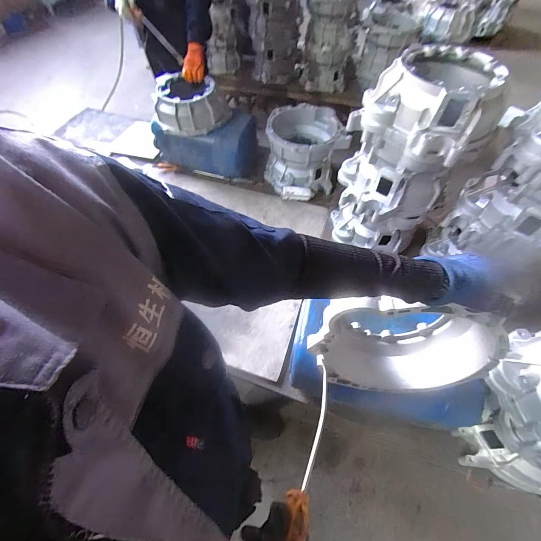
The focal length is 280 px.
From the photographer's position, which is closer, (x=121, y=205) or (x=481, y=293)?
(x=121, y=205)

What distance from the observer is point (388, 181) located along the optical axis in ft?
2.85

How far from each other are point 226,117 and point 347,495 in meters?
1.64

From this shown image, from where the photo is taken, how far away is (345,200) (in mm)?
1004

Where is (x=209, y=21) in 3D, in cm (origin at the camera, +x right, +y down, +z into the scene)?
(-27.4, -111.4, 126.1)

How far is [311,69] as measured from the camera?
6.093 feet

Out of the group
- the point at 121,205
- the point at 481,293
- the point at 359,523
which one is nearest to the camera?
the point at 121,205

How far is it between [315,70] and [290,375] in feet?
6.37

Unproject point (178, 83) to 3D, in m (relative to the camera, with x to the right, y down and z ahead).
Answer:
(-0.410, -0.831, 1.255)

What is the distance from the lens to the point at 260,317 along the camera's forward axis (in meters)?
1.01

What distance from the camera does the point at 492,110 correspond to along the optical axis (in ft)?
2.19

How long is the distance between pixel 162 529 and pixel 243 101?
2.57 m

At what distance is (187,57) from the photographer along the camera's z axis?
1226 millimetres

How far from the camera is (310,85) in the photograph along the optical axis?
6.457 feet

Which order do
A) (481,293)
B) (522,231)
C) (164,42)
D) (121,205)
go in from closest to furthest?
(121,205)
(481,293)
(522,231)
(164,42)

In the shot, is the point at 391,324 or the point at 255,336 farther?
the point at 255,336

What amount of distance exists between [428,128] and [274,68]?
5.830 feet

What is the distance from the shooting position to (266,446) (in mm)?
1163

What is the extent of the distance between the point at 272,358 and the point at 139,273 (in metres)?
0.80

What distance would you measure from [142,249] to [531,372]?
780mm

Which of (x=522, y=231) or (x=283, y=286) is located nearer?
(x=283, y=286)

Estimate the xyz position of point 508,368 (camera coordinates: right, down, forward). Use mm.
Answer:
(523, 216, 622)

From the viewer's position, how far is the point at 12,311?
0.419 ft
